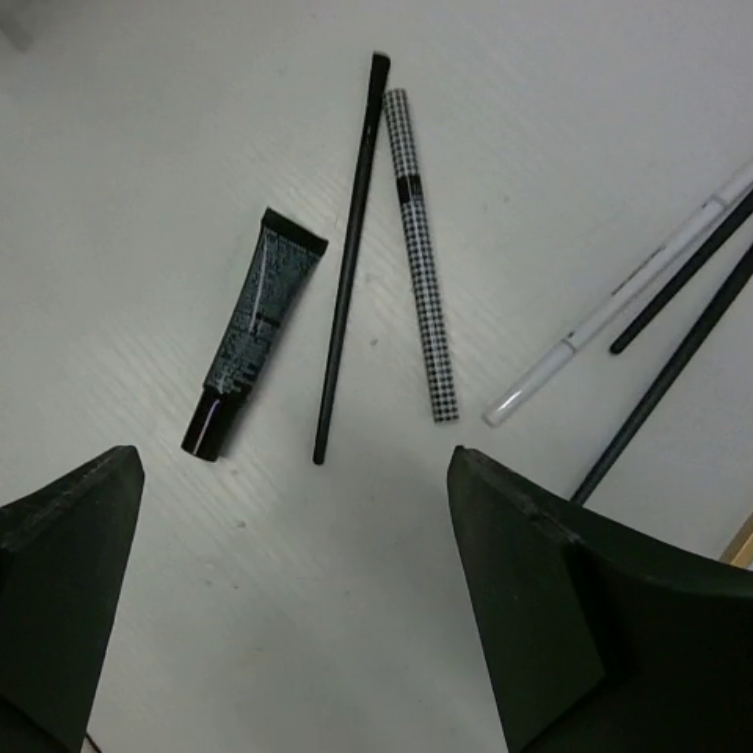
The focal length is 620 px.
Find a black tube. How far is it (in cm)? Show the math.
Location: (253, 328)
Opposite edges: (183, 448), (298, 225)
Apparent size = sqrt((298 - 183)^2 + (448 - 225)^2) = 251 px
Real size ≈ 9.6 cm
Distance from the camera = focal length * real size / apparent size = 620 * 9.6 / 251 = 23.7 cm
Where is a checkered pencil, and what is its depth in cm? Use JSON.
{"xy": [422, 253], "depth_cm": 23.0}
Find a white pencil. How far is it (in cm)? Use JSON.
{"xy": [642, 275], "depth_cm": 22.1}
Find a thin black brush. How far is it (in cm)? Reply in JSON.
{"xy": [347, 259], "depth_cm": 23.9}
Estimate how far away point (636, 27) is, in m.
0.229
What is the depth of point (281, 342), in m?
0.244
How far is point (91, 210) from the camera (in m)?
0.260
